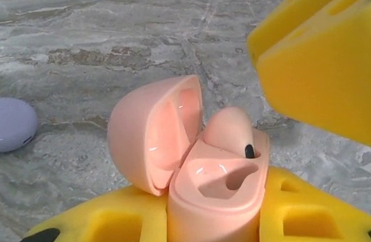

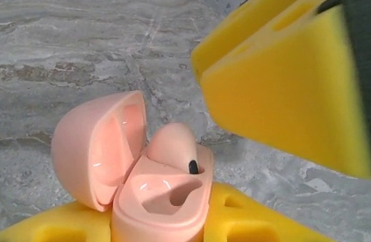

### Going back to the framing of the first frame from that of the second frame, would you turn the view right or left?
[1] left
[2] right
[1] left

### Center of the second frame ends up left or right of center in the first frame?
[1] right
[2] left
[1] right

